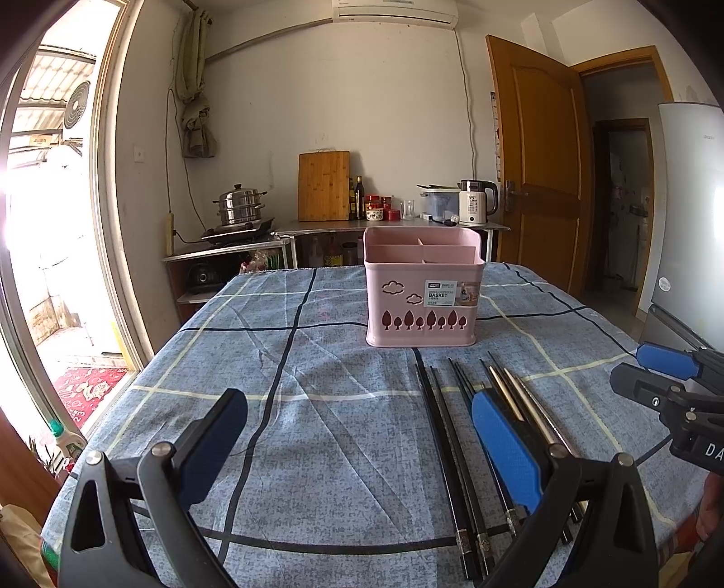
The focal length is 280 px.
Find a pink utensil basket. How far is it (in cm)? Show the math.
Location: (423, 272)
Edges: (367, 287), (480, 286)
Span in pixels = √((480 − 367)² + (287 − 286)²) = 113 px
Physical span ≈ 13.8 cm
Distance from the camera = focal length × physical span / span in pixels = 280 × 13.8 / 113 = 34.2 cm
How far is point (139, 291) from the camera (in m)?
1.047
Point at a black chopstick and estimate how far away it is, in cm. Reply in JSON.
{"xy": [478, 523], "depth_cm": 13.5}
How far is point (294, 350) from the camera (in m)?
0.352
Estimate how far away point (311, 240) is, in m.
1.576
